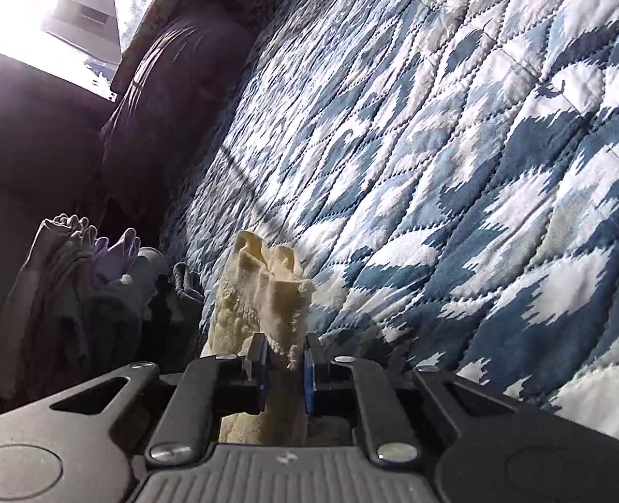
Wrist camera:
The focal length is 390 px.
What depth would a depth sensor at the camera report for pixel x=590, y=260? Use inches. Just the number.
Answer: 4.2
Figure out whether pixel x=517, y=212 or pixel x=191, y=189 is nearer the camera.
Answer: pixel x=517, y=212
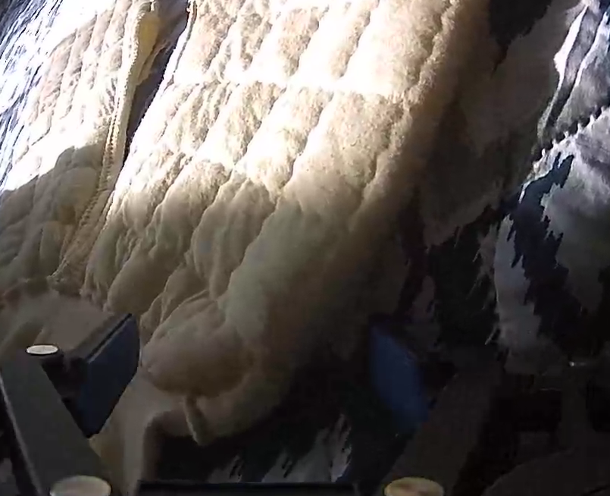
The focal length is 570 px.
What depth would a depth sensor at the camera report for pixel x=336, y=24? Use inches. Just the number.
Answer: 7.5
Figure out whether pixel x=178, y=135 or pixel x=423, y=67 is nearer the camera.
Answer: pixel x=423, y=67
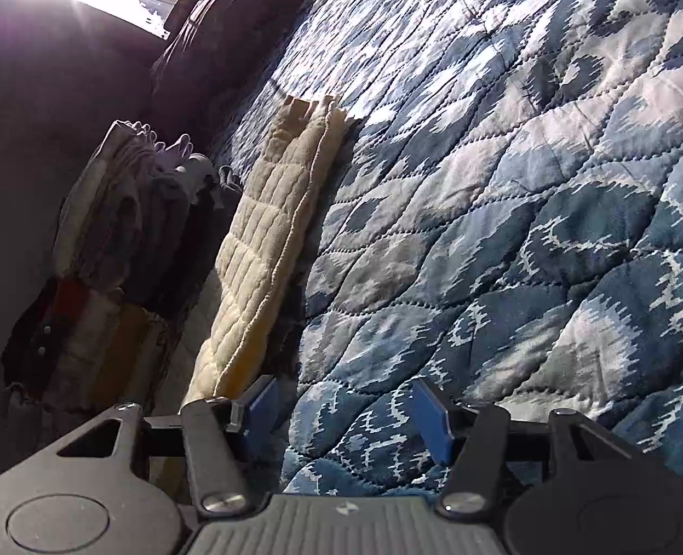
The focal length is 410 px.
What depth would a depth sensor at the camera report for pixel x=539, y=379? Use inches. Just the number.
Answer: 5.0
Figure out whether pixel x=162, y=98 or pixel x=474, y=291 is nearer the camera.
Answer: pixel x=474, y=291
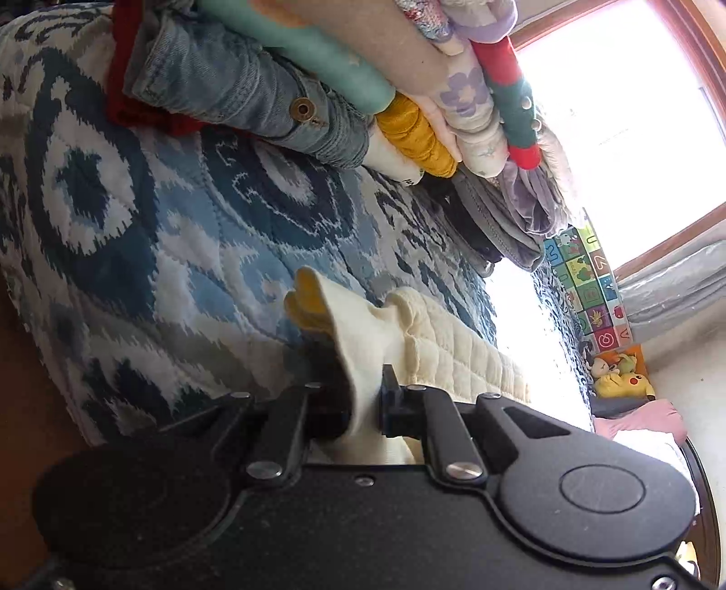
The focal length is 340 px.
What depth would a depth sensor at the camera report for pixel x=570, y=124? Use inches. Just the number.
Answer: 55.5
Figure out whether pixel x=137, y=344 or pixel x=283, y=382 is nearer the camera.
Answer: pixel x=137, y=344
